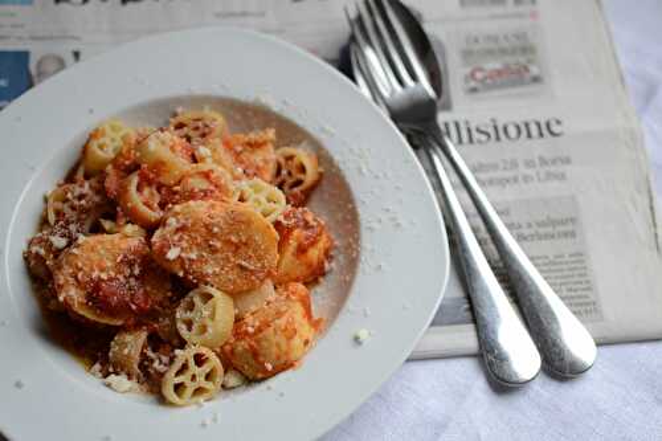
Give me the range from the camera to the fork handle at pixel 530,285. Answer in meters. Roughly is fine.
0.53 m
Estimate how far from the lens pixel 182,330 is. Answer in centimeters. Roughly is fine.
47 cm
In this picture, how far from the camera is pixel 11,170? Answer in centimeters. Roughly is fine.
50 cm
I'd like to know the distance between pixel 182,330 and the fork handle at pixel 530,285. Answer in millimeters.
164 mm
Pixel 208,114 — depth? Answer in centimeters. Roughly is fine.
53 cm
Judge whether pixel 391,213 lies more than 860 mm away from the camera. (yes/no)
no
